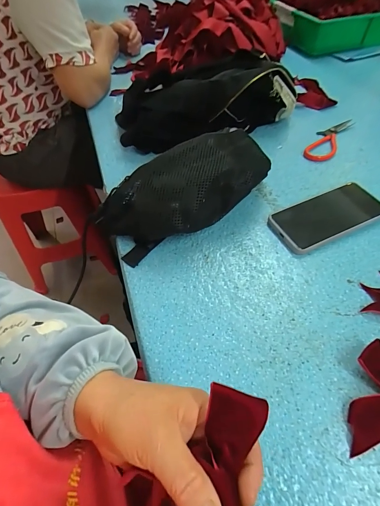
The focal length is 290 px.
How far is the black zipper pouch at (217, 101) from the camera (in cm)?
54.7
